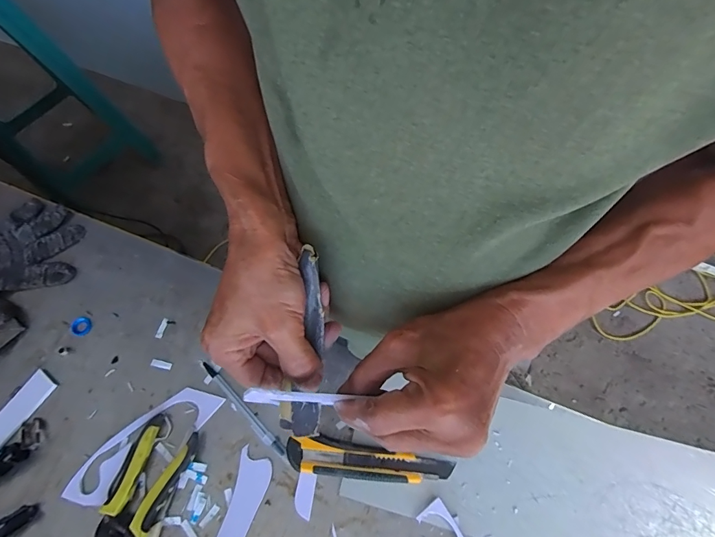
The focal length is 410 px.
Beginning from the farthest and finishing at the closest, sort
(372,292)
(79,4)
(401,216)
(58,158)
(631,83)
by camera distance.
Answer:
1. (58,158)
2. (79,4)
3. (372,292)
4. (401,216)
5. (631,83)

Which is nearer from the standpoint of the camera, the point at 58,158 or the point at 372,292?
the point at 372,292

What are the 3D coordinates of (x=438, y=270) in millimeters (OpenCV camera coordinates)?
(52, 1, 264)

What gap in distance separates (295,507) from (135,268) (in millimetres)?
347

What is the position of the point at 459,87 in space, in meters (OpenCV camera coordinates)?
(0.049, -0.087, 0.196)

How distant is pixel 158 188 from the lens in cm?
147.0

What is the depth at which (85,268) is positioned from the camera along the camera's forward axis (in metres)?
0.525

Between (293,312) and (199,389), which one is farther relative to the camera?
(199,389)

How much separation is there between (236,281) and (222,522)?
0.977ft

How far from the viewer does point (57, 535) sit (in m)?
0.415

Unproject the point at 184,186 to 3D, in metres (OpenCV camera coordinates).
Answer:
(-0.644, -0.305, 1.510)

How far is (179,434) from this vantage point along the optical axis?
0.444 meters

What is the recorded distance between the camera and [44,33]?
47.33 inches

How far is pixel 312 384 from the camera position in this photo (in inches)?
11.43

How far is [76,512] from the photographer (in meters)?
0.421

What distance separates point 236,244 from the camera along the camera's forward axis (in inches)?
10.58

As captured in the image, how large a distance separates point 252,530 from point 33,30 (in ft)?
4.803

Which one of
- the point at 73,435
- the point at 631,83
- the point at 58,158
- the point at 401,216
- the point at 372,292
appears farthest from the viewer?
the point at 58,158

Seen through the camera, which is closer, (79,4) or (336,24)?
(336,24)

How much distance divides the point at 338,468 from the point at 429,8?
39.5 cm

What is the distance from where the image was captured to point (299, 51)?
193 mm

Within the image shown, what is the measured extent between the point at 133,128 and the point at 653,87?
1.694 meters

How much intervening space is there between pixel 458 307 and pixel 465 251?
3.8 cm
